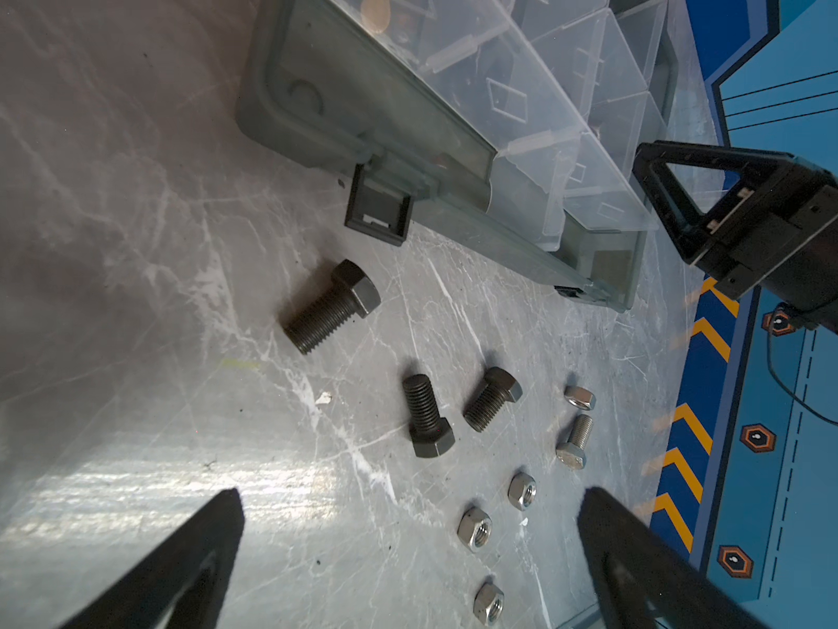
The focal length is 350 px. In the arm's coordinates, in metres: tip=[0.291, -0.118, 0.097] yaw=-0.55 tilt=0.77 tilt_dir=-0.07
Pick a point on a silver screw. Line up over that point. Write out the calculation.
Silver screw: pixel (570, 453)
Spot straight below the gripper: (284, 407)
Offset right in the image ≈ 0.260 m
Offset up in the image ≈ -0.110 m
Image right, in the arm's axes = (cos(yaw), sin(yaw)) = (cos(-0.55), sin(-0.55)) = (0.853, -0.523)
Image up, in the arm's axes = (-sin(yaw), cos(yaw)) = (0.523, 0.853)
Move = offset right × image right + offset up × image up = 0.260 × (0.853, -0.523) + (-0.110) × (0.523, 0.853) = (0.164, -0.230) m
Target = tip + move = (0.291, -0.118) + (0.164, -0.230) = (0.455, -0.348) m
Distance to move = √(0.164² + (-0.230)²) = 0.282 m
Already lined up (within 0.02 m)? 0.282 ≥ 0.02, so no
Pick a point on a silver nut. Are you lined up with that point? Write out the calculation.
Silver nut: pixel (475, 522)
Spot straight below the gripper: (284, 407)
Offset right in the image ≈ 0.127 m
Offset up in the image ≈ -0.112 m
Image right, in the arm's axes = (cos(yaw), sin(yaw)) = (cos(-0.55), sin(-0.55)) = (0.853, -0.523)
Image up, in the arm's axes = (-sin(yaw), cos(yaw)) = (0.523, 0.853)
Move = offset right × image right + offset up × image up = 0.127 × (0.853, -0.523) + (-0.112) × (0.523, 0.853) = (0.050, -0.162) m
Target = tip + move = (0.291, -0.118) + (0.050, -0.162) = (0.341, -0.280) m
Distance to move = √(0.050² + (-0.162)²) = 0.170 m
Lined up (within 0.02 m)? 0.170 ≥ 0.02, so no
